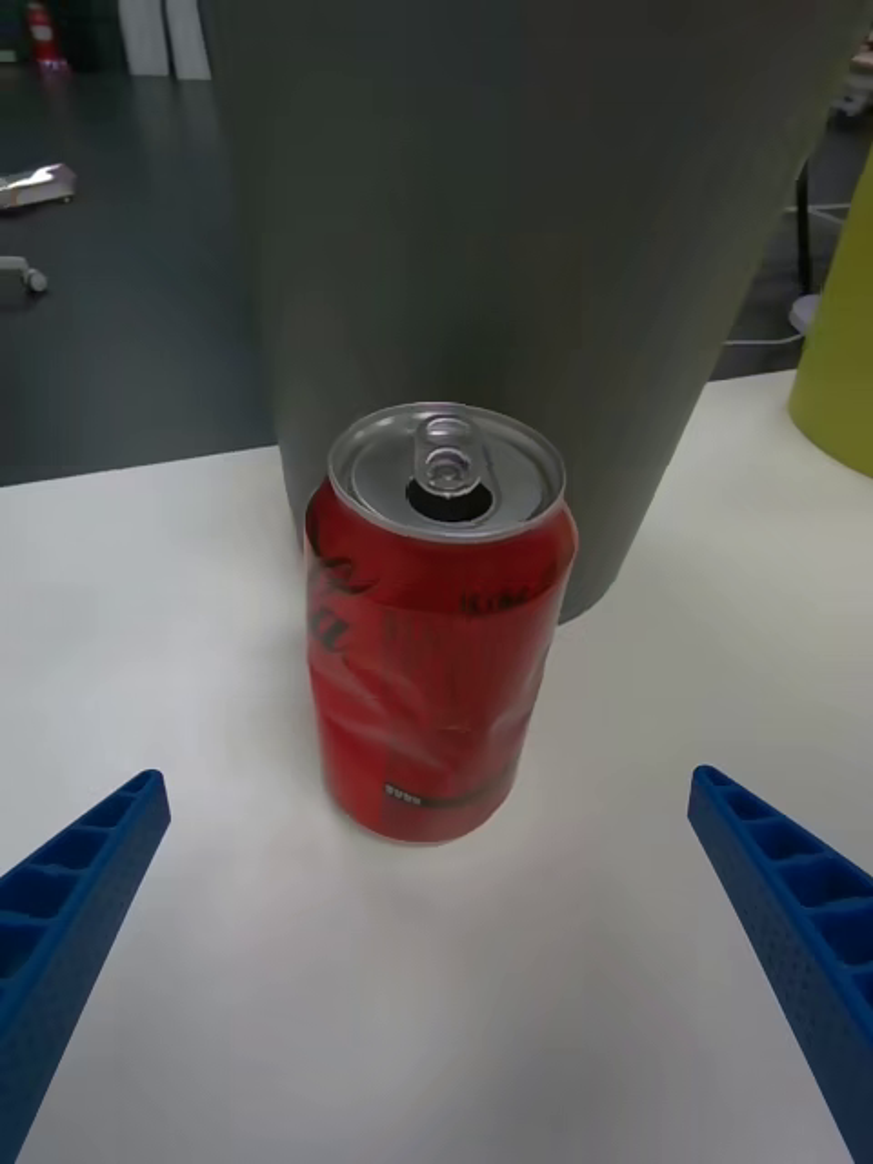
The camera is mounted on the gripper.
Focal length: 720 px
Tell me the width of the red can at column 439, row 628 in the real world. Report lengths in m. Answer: 0.061 m
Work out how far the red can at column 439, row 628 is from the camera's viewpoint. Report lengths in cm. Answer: 15.4 cm
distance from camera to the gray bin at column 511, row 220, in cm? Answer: 17.4 cm
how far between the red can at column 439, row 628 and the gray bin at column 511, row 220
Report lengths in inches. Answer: 4.0 in
